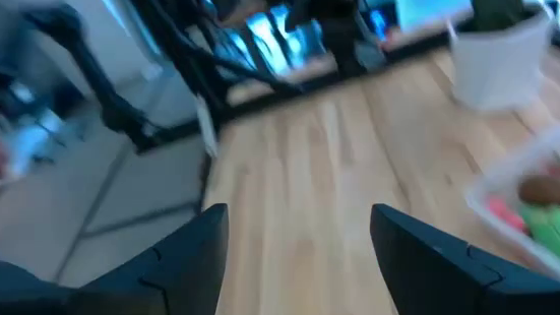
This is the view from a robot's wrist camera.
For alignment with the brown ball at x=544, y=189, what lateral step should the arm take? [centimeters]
30.7 right
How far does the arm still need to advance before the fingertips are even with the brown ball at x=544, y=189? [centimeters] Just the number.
25.9
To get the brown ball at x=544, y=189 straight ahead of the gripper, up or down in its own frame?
down
